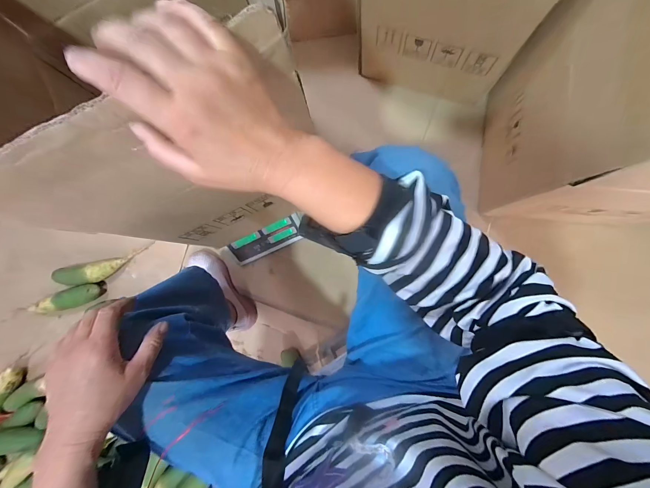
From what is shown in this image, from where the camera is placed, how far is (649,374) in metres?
0.64

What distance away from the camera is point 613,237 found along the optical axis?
636 millimetres

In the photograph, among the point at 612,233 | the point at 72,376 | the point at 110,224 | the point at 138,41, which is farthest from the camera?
the point at 612,233

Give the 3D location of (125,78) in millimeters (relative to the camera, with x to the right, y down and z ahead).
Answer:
(-116, -96, 163)

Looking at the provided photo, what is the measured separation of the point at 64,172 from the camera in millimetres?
232

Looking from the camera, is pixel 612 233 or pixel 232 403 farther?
pixel 612 233

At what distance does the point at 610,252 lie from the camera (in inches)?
25.30

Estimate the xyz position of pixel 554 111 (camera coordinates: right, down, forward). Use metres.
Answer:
(0.355, -0.205, 0.435)

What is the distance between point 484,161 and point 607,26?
36.0 cm

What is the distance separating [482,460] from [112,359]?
1.123 ft

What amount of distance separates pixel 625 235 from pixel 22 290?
1735 mm

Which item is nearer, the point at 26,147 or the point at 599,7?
the point at 26,147

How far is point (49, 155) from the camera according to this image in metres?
0.21

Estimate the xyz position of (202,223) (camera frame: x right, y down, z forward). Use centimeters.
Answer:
(-20.5, -3.5, 47.4)

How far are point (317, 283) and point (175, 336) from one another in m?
0.44

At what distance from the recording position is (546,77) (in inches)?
18.27

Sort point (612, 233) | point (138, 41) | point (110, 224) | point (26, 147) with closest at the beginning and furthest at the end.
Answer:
point (138, 41) < point (26, 147) < point (110, 224) < point (612, 233)

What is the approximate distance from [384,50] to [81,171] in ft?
2.09

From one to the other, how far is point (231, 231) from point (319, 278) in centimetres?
27.3

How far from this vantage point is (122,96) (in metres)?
0.17

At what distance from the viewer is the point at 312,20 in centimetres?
71.4

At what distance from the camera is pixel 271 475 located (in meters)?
0.35

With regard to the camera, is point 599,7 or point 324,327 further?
point 324,327
